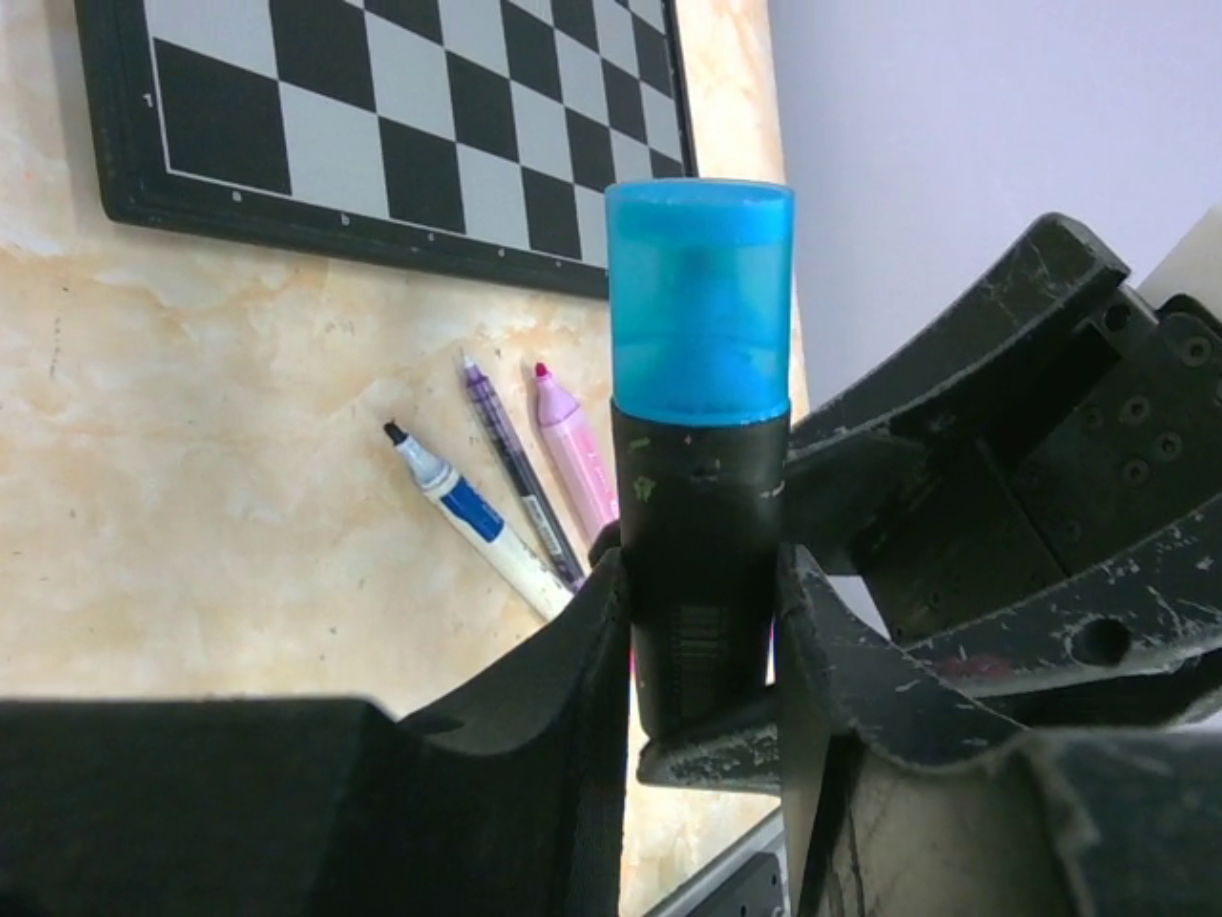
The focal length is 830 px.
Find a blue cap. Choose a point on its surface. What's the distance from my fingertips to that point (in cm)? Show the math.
Where the fingertips would meet: at (710, 566), depth ≈ 14.9 cm
Blue cap: at (699, 234), depth ≈ 10.9 cm
Ahead = object depth − fingertip depth = 10.9 − 14.9 = -4.0 cm
Right of the fingertips ≈ -0.1 cm
Down from the fingertips ≈ -4.9 cm
Distance = √(ahead² + right² + down²) = √((-4.0)² + (-0.1)² + (-4.9)²) = 6.3 cm
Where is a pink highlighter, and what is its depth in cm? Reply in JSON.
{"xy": [564, 428], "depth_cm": 35.8}
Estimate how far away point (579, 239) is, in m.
0.368
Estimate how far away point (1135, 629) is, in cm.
13.0
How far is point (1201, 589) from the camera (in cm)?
12.8
